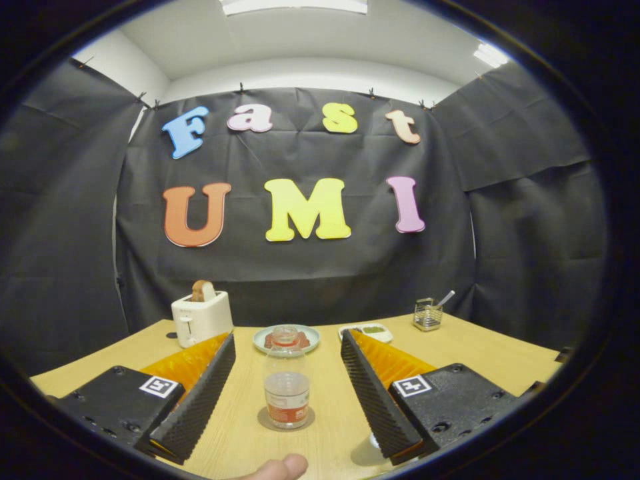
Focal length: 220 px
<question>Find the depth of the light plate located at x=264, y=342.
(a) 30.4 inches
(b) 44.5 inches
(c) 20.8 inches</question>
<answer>(c)</answer>
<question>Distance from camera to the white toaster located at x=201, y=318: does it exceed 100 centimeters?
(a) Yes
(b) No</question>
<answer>(b)</answer>
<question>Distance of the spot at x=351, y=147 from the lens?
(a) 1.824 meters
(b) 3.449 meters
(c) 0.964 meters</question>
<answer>(c)</answer>
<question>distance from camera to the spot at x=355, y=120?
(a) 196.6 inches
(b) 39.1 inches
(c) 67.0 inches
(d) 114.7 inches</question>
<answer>(b)</answer>
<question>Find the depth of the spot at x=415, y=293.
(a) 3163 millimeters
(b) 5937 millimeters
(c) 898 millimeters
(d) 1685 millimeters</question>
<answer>(c)</answer>
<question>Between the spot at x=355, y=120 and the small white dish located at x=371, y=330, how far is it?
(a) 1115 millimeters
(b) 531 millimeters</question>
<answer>(a)</answer>
